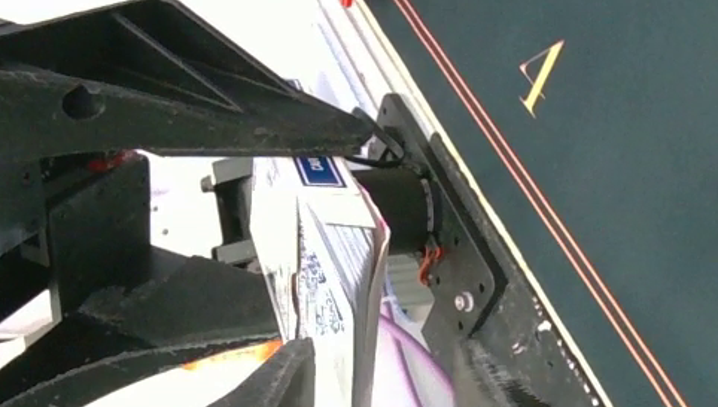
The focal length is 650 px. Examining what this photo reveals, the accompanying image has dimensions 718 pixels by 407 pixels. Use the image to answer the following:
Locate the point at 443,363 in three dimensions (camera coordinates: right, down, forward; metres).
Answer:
(0.062, 0.118, 0.466)

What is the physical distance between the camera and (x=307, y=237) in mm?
174

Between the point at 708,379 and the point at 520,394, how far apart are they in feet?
0.661

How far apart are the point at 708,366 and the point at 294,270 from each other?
0.612 ft

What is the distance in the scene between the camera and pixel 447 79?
1.473 feet

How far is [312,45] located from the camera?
2.285 feet

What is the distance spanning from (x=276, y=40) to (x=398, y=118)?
0.244 m

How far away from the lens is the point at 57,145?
0.159m

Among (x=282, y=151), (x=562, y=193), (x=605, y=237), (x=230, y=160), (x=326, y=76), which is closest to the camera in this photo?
(x=282, y=151)

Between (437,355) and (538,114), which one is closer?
(538,114)

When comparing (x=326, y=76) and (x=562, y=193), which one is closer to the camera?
(x=562, y=193)

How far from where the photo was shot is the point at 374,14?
55.0 centimetres

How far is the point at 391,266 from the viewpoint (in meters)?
0.496

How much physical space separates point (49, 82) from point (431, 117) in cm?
34.7

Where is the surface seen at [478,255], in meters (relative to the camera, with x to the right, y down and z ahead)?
(0.076, 0.033, 0.406)

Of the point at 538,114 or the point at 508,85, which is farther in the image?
the point at 508,85

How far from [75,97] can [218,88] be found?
0.041 m

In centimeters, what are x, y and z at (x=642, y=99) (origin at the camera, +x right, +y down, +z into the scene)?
(12.7, -4.6, 28.8)

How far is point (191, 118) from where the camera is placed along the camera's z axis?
172mm

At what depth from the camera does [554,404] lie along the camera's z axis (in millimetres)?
354

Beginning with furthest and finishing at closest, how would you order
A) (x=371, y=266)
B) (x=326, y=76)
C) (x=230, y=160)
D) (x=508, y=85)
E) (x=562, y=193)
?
(x=326, y=76) → (x=230, y=160) → (x=508, y=85) → (x=562, y=193) → (x=371, y=266)

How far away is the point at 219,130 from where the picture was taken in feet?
0.578

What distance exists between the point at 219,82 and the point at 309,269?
0.214 feet
